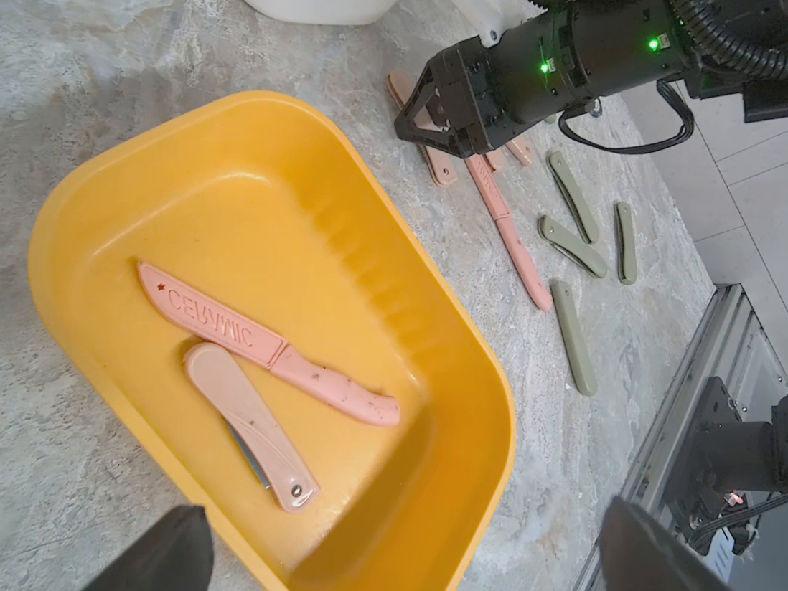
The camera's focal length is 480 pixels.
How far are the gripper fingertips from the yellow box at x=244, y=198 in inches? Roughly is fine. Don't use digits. Nine inches.
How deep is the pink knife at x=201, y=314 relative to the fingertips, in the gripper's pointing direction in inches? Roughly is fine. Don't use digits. Six inches.
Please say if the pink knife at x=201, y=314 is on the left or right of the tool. Left.
